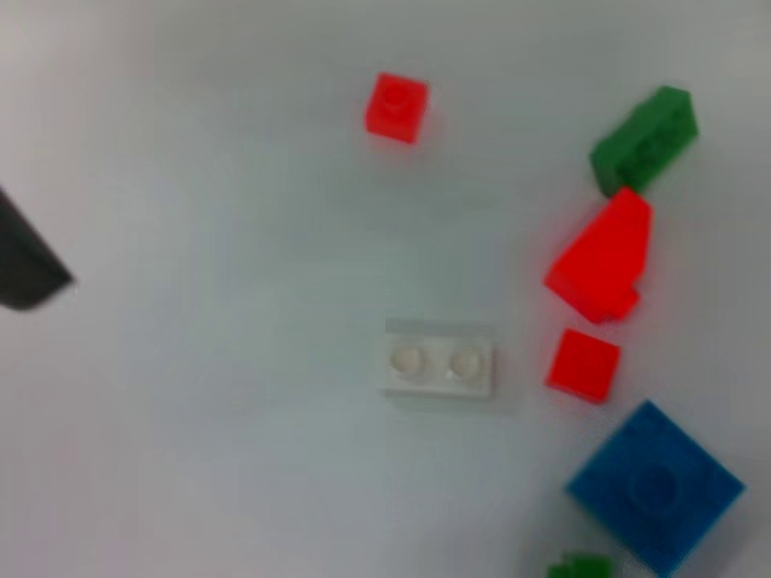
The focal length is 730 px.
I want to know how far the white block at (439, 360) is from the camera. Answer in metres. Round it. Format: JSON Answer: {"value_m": 0.20}
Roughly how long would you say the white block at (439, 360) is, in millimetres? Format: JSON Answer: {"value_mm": 31}
